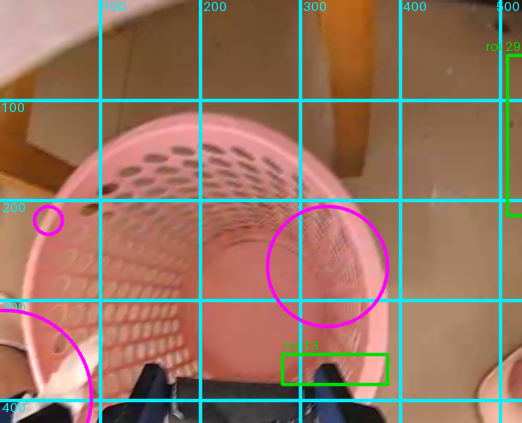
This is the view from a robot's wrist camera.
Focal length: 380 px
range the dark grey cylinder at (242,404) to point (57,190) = 36.7 cm.
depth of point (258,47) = 48.5 cm.
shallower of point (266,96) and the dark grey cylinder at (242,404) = The dark grey cylinder at (242,404).
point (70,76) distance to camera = 55.7 cm.
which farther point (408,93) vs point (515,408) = Point (408,93).
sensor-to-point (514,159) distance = 37.9 cm.
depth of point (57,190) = 38.6 cm.
